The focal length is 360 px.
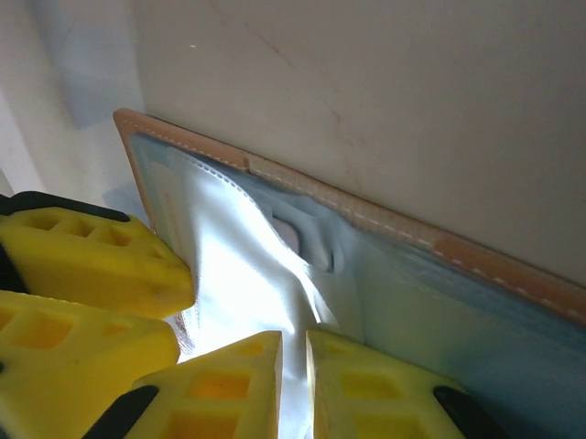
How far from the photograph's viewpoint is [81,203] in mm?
132

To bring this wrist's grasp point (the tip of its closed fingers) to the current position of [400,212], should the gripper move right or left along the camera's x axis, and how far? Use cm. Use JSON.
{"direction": "right", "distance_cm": 1.7}

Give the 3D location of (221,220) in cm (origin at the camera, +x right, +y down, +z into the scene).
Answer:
(-1.8, 0.0, 9.4)

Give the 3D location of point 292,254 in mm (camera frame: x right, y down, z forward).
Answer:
(0, 8, 80)

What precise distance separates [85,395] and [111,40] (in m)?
0.096

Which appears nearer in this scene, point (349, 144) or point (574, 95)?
point (574, 95)

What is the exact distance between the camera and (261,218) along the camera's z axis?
82 millimetres

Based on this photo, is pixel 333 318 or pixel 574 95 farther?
pixel 333 318

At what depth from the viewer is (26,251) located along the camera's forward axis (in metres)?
0.111

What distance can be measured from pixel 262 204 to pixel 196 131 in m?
0.029

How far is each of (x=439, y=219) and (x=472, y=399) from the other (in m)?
0.032

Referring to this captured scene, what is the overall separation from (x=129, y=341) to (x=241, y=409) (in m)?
0.043

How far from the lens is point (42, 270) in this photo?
0.114m

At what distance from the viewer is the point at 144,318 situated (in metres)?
0.094

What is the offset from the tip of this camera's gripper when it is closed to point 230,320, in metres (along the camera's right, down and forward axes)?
(-0.021, -0.001, 0.022)

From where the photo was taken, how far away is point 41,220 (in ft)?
0.395

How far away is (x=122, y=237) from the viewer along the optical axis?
12.6 cm

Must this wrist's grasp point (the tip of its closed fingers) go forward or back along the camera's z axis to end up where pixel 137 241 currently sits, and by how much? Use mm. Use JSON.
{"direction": "forward", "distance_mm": 29}

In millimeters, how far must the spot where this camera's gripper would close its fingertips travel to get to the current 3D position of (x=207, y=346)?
61

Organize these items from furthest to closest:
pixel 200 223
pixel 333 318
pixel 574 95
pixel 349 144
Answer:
1. pixel 200 223
2. pixel 333 318
3. pixel 349 144
4. pixel 574 95

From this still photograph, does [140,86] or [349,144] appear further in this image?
[140,86]

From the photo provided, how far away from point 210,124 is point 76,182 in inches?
6.76

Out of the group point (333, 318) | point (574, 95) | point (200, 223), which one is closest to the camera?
point (574, 95)

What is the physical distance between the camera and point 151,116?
107 millimetres

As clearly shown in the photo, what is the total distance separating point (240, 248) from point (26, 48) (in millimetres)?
163

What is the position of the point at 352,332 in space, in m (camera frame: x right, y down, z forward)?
(0.014, 0.025, 0.080)

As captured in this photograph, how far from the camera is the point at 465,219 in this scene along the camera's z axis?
51 millimetres
